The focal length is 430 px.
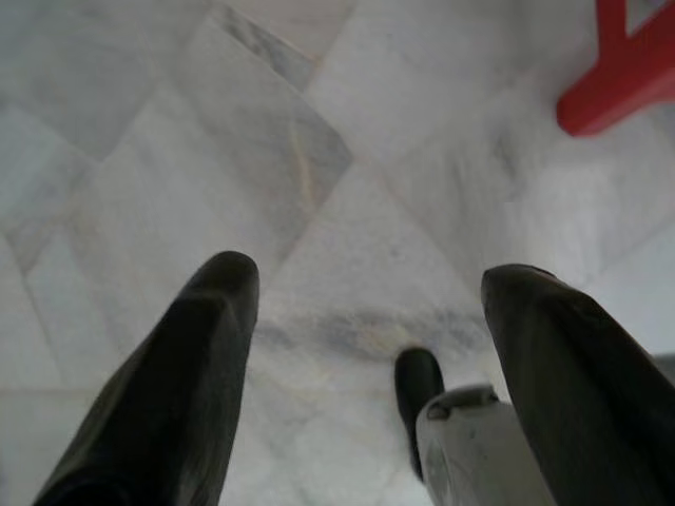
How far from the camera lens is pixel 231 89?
0.666 m

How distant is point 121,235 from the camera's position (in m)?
0.667

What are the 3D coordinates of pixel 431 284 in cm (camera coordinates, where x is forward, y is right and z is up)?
(63.6, 13.6, -4.9)

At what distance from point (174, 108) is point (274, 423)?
512 millimetres

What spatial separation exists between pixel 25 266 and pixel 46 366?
161mm

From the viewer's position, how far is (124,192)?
0.673 m

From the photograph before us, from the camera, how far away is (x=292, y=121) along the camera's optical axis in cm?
65.7

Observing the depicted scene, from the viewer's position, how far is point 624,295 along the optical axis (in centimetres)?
62.7

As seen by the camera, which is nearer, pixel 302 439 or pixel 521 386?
pixel 521 386

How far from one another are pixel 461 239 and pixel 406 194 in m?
0.106

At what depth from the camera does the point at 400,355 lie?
0.633m

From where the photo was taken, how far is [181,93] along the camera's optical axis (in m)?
0.676

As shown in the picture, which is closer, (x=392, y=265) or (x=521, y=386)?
(x=521, y=386)

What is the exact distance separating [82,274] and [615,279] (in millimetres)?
808

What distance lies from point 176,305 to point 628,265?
716mm

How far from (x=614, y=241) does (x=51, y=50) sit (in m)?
1.012

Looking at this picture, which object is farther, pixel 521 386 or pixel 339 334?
pixel 339 334

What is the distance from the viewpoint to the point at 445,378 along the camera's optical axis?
63.0 cm

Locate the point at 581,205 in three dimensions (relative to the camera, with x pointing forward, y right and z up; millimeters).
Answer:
(633, 359, 68)

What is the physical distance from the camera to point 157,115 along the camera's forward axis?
2.231ft

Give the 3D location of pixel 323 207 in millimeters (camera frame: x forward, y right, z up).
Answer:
(649, -25, 66)
